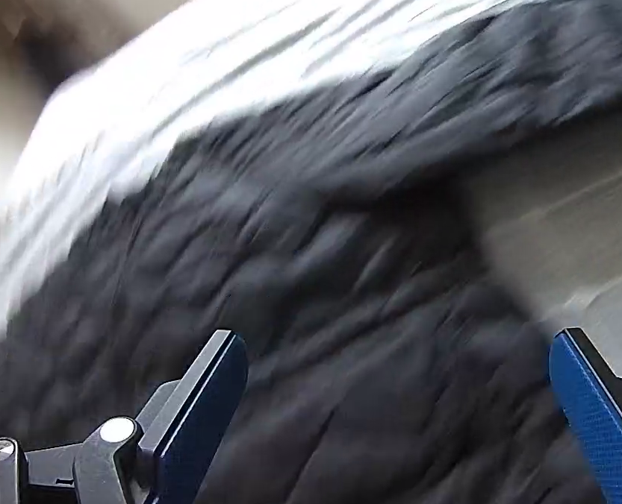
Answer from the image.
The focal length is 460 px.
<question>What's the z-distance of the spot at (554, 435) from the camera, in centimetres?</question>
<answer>17.1 cm</answer>
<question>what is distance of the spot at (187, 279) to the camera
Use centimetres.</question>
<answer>39.3 cm</answer>
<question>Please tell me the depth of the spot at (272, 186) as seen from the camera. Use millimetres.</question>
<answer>398 mm</answer>
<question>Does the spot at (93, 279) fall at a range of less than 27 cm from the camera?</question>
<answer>no</answer>
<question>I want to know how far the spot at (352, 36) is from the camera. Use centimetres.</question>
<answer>55.7 cm</answer>
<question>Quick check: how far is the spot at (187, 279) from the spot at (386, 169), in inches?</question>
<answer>7.8 in</answer>
